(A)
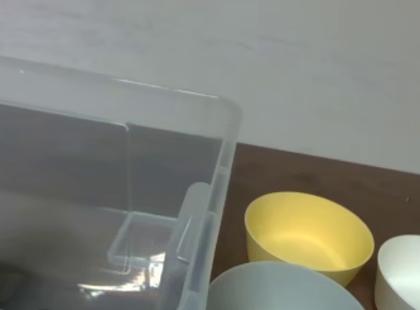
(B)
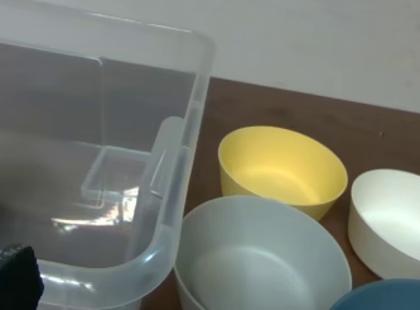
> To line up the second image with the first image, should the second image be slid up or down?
Down.
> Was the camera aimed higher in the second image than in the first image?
No.
